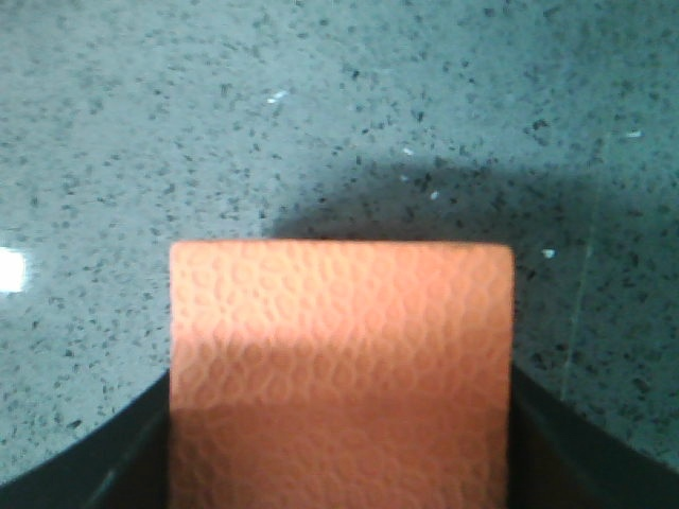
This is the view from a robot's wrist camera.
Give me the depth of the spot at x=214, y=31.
About 163 mm
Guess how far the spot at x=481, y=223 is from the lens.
About 147 mm
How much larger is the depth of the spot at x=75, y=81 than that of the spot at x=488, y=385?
About 86 mm
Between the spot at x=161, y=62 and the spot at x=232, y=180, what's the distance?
About 45 mm
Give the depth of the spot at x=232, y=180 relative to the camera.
About 164 mm
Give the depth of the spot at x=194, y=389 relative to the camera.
About 89 mm
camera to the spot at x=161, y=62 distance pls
About 168 mm
